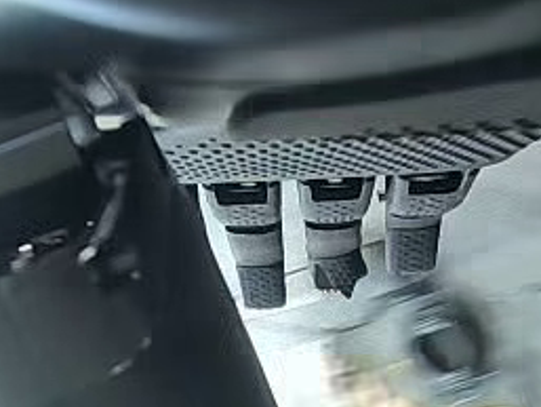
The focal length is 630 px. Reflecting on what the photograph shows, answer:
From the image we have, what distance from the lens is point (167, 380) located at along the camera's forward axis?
0.066 m

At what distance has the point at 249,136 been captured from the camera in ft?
0.215

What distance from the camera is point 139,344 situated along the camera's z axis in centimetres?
6.4

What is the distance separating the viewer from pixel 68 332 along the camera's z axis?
2.41 inches

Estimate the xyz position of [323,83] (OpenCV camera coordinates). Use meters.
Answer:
(0.004, -0.010, 0.058)

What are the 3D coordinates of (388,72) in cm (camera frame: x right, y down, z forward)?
(1.0, -1.1, 5.8)

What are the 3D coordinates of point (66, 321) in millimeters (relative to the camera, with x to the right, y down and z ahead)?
(-20, 12, 61)

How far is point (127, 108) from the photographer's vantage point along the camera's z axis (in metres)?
0.062

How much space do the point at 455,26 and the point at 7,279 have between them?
0.145ft

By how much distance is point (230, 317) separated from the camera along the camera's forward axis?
0.076m

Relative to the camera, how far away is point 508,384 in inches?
39.87

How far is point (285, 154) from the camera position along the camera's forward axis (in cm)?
8.6

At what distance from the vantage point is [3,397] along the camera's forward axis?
0.061 meters

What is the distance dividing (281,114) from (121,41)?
0.016 meters
